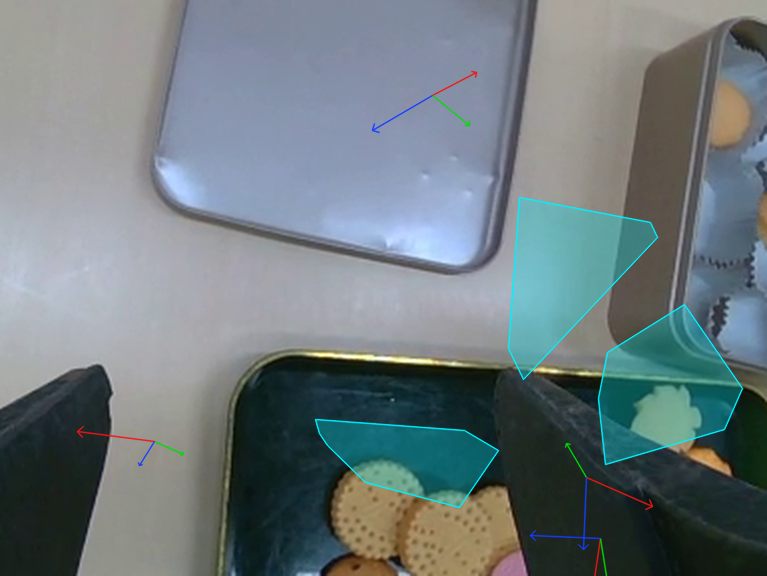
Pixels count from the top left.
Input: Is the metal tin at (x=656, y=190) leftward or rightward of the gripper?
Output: right
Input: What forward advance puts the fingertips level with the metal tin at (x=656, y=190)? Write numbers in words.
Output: twenty-three centimetres
